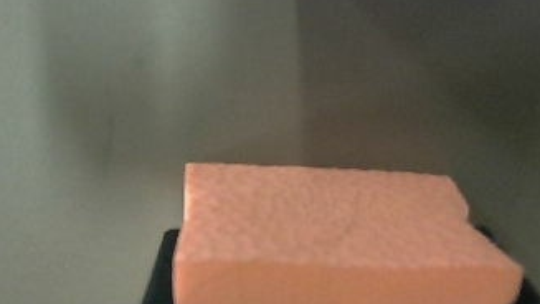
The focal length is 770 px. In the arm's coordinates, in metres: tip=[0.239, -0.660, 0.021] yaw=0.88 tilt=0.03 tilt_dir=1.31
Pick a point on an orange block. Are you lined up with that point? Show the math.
Orange block: pixel (344, 298)
Spot straight below the gripper: (329, 267)
Offset right in the picture ~ 0.000 m
Offset up in the picture ~ 0.013 m, ignoring height (the point only appears below the landing spot because of the viewpoint)
Picture right, in the arm's axes = (cos(yaw), sin(yaw)) = (cos(0.88), sin(0.88)) = (0.637, 0.771)
Picture up, in the arm's axes = (-sin(yaw), cos(yaw)) = (-0.771, 0.637)
Move = offset right * picture right + offset up * picture up = 0.000 * (0.637, 0.771) + 0.013 * (-0.771, 0.637) = (-0.010, 0.008) m
Goal = tip + move = (0.239, -0.660) + (-0.010, 0.008) = (0.229, -0.652) m
Distance to move = sqrt((-0.010)**2 + 0.008**2) = 0.013 m
Lined up (within 0.02 m)? 0.013 < 0.02, so yes
